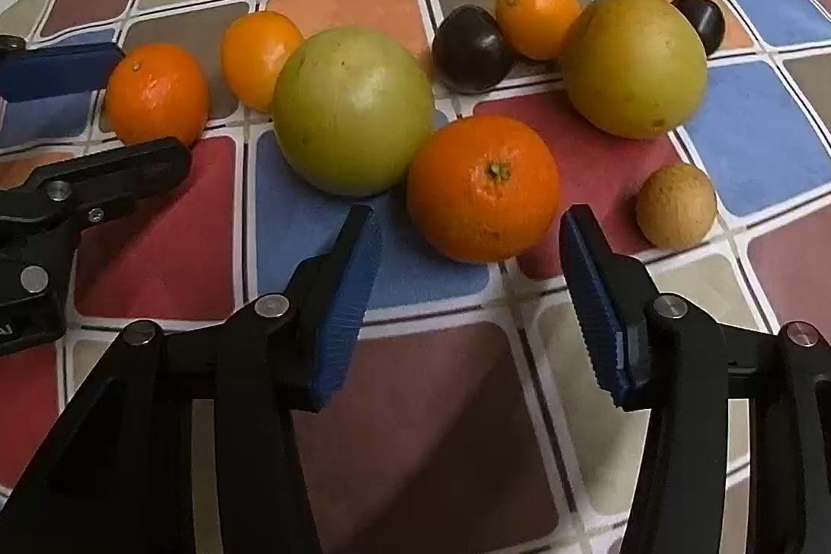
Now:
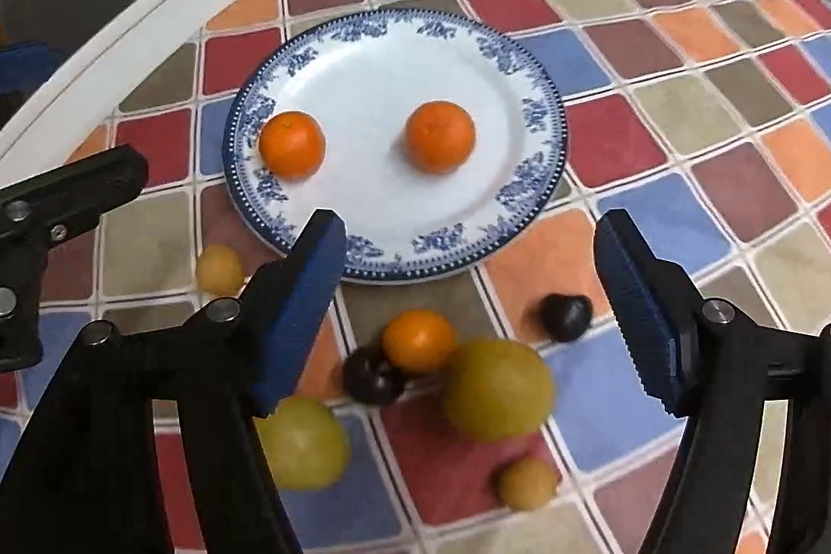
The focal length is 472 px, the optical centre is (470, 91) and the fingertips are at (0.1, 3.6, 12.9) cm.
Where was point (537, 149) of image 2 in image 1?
out of view
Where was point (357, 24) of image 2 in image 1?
out of view
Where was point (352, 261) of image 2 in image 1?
out of view
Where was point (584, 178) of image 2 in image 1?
out of view
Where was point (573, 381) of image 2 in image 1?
[708, 103]
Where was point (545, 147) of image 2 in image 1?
out of view
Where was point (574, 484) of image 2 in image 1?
[725, 231]
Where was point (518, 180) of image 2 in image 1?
out of view
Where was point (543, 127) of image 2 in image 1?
out of view
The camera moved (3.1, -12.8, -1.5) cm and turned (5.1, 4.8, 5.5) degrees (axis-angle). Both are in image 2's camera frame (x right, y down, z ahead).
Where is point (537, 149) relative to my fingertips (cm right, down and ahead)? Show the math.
Match in image 1: out of view, so can't triangulate
Depth by eye ≈ 27.8 cm
Right of the camera = (x - centre x) · depth / focal length = (537 - 470) · 27.8 / 472 = 3.9 cm
Down from the camera = (y - centre y) · depth / focal length = (149 - 91) · 27.8 / 472 = 3.4 cm
Offset = (right, down, depth) - fingertips = (3.9, 3.4, 27.8) - (0.1, 3.6, 12.9) = (3.8, -0.2, 14.9) cm
Is that point where the fingertips would close? no
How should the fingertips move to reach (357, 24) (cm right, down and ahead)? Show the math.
Match in image 1: out of view, so can't triangulate
Depth by eye ≈ 35.2 cm
Right of the camera ≈ -8.6 cm
Down from the camera ≈ -5.2 cm
Offset = (right, down, depth) - fingertips = (-8.6, -5.2, 35.2) - (0.1, 3.6, 12.9) = (-8.7, -8.8, 22.3) cm
Is that point where the fingertips would close? no
